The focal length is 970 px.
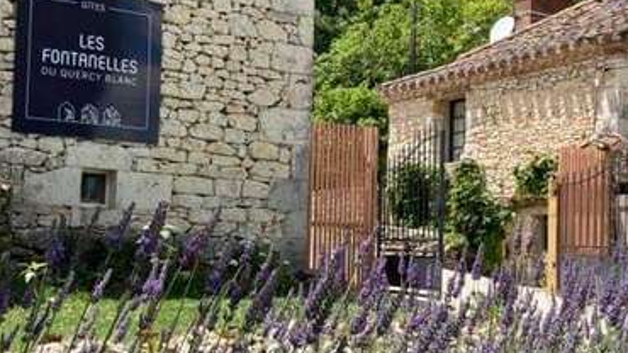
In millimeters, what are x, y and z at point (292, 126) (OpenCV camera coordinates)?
(-272, -642, 12442)

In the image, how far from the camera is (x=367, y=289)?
2491mm

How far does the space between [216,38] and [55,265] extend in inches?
400

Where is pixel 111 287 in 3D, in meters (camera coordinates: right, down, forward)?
(-2.19, 1.20, 10.43)

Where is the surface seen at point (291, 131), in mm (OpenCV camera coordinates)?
(-293, -575, 12409)

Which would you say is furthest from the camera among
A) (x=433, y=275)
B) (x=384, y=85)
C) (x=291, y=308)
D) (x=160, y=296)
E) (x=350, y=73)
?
(x=350, y=73)

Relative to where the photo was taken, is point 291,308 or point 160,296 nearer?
point 160,296

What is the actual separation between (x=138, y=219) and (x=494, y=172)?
28.6 feet

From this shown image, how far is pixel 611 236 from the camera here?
1362 centimetres

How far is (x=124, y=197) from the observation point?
36.7 feet

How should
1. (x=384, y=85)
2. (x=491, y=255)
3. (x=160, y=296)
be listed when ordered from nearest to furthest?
(x=160, y=296)
(x=491, y=255)
(x=384, y=85)

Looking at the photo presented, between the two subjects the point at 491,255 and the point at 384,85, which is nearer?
the point at 491,255

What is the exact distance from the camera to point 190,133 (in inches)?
460

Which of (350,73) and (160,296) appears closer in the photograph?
(160,296)

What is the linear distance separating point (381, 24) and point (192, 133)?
2087 cm

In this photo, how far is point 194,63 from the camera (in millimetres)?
11786

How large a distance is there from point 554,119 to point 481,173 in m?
1.72

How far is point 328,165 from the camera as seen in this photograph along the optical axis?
1260cm

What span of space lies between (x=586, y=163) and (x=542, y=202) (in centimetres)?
177

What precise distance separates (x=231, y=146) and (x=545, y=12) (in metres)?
11.7

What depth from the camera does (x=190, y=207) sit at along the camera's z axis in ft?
38.1

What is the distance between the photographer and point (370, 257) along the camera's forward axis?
2.78 m

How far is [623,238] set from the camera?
531 inches
